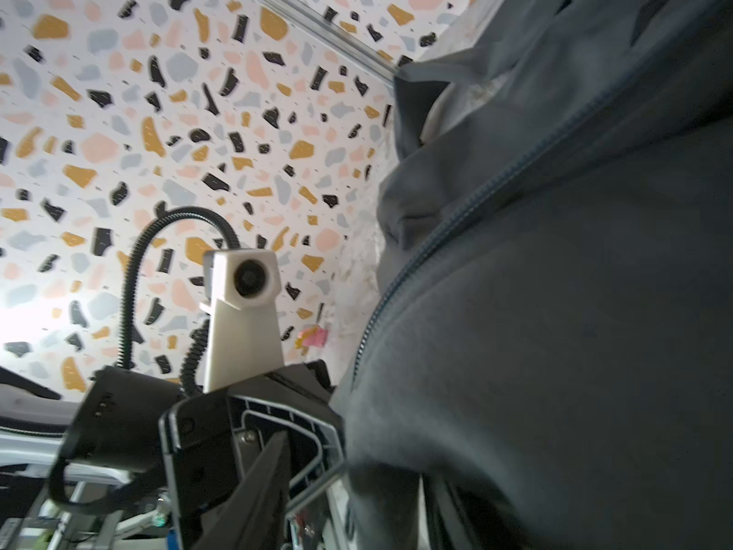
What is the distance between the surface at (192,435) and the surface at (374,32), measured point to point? The straight-line distance between the surface at (192,435) and the surface at (374,32) is 77.2cm.
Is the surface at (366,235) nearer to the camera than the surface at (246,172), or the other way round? In the depth comparison of the surface at (246,172) and the surface at (366,235), the closer one is the surface at (366,235).
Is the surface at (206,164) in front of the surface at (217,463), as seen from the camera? No.
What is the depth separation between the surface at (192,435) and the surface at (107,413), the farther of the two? The surface at (107,413) is farther from the camera than the surface at (192,435) by 4.1cm.
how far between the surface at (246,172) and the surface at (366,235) The Euclidean distance from the surface at (246,172) to the surface at (366,235) measures 33.0cm.
